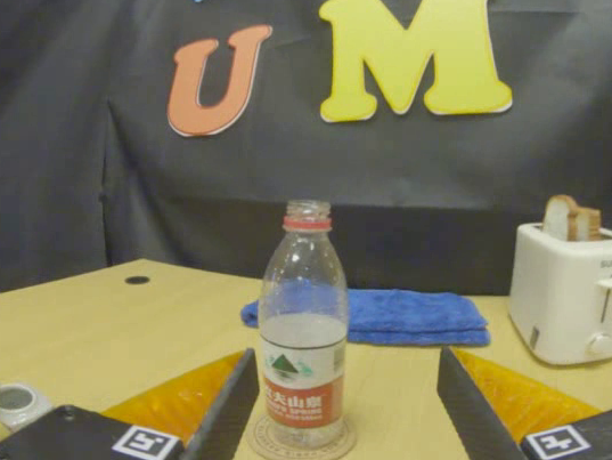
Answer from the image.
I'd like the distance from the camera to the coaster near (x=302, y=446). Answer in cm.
Around 25.5 centimetres
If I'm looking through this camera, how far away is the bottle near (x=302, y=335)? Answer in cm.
Around 23.2 centimetres
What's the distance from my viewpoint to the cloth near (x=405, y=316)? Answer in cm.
Around 50.0 centimetres
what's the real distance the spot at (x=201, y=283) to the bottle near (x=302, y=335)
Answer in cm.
Around 59.4 centimetres
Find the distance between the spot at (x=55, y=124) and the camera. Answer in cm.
Around 96.7 centimetres
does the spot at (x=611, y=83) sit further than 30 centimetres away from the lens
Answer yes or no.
Yes
